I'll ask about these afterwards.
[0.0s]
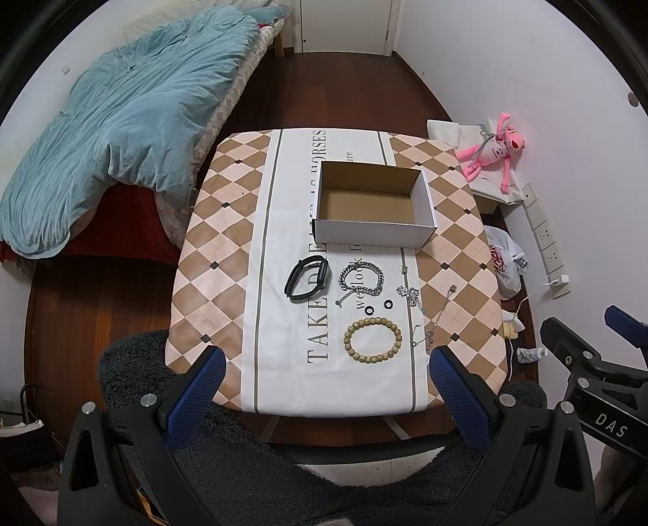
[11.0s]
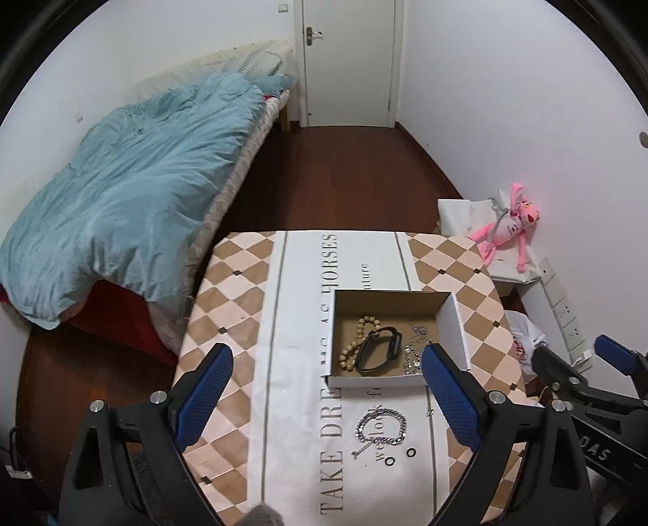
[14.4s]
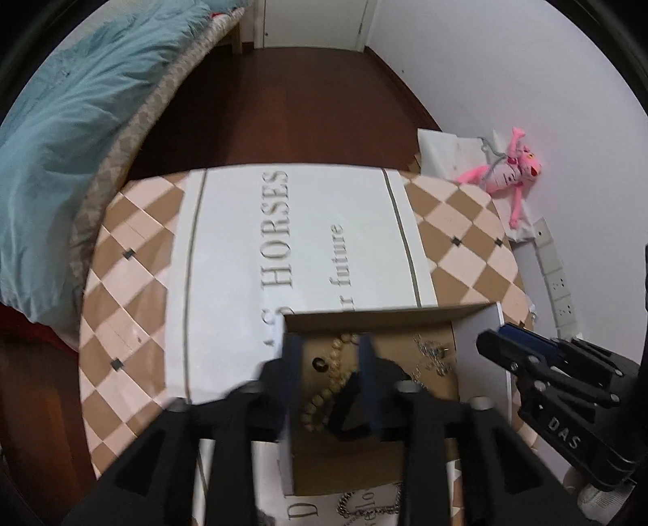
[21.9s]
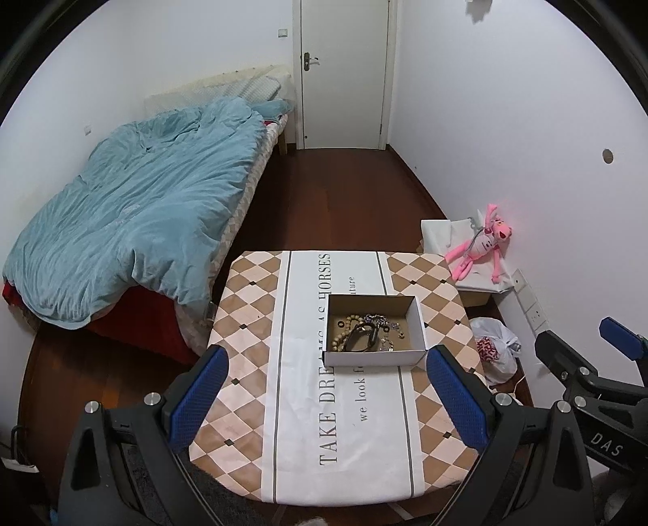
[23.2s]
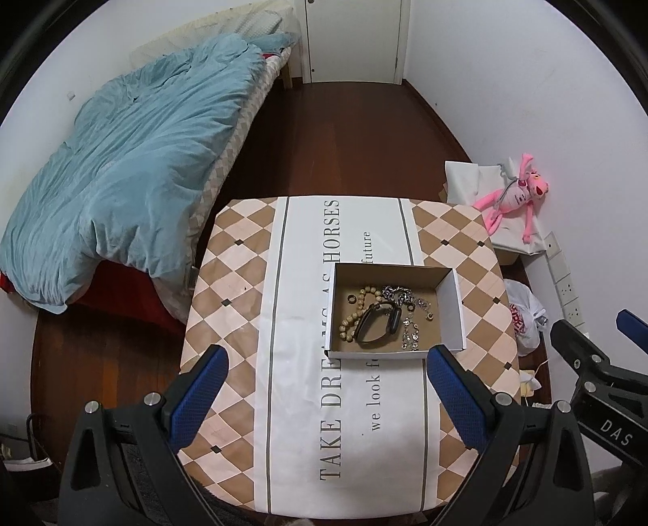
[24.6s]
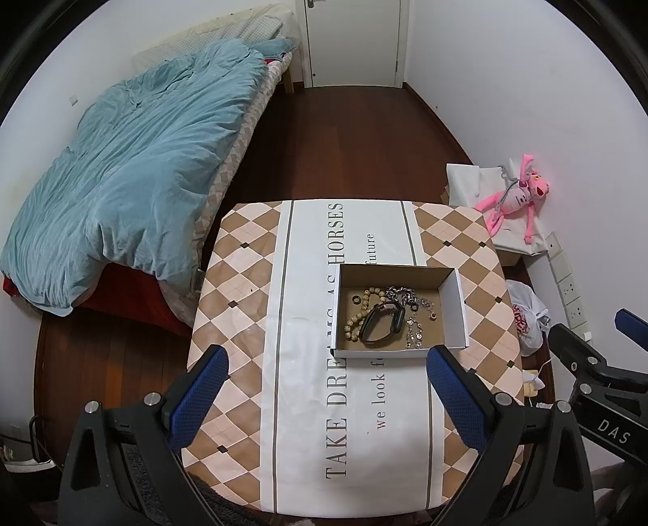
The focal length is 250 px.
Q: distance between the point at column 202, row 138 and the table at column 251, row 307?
434 millimetres

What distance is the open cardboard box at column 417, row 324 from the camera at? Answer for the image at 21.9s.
437 millimetres

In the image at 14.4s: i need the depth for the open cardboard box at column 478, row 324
191 millimetres

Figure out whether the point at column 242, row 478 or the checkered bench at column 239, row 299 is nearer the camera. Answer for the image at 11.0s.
the point at column 242, row 478

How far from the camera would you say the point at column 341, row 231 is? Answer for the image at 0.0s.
358 millimetres

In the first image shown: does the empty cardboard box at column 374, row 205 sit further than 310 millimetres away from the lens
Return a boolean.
true

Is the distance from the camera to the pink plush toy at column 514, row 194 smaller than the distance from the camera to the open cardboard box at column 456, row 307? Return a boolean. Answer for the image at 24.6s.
false

